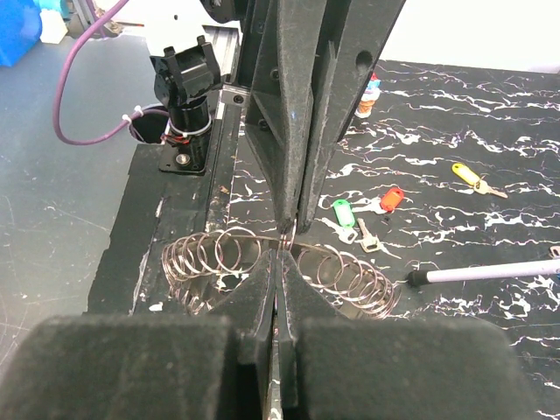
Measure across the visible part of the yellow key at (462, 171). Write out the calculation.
Actual size ≈ 4.6 cm
Opposite edges: (453, 164), (476, 182)
Size in the image = sqrt((476 - 453)^2 + (182 - 164)^2) = 29 px
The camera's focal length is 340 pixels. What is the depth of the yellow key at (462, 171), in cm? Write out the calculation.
Depth = focal length * actual size / size in the image = 340 * 4.6 / 29 = 53.9 cm
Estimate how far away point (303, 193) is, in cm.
14.9
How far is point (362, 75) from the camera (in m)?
0.150
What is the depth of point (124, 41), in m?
0.698
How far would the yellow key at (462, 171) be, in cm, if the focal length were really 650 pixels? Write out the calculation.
Depth = focal length * actual size / size in the image = 650 * 4.6 / 29 = 103.1 cm
